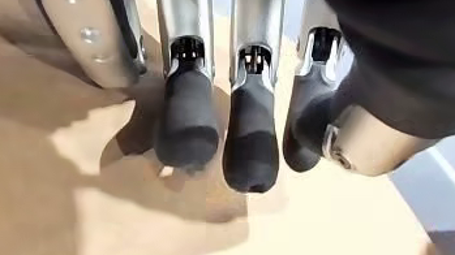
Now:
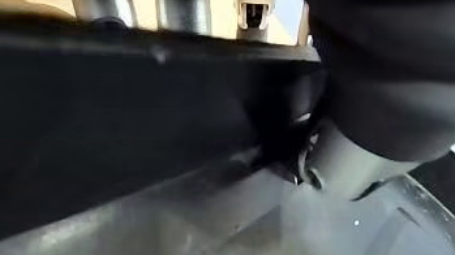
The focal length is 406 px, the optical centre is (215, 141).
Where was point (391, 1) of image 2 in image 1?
on the gripper
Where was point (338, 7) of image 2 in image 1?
on the gripper
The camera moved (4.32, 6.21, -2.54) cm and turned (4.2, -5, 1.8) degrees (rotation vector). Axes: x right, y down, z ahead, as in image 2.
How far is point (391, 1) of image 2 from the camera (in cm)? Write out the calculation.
In image 1: it moves with the camera, so can't triangulate
Depth: about 6.3 cm
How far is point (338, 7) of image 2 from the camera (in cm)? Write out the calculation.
In image 1: it moves with the camera, so can't triangulate
Depth: about 7.2 cm
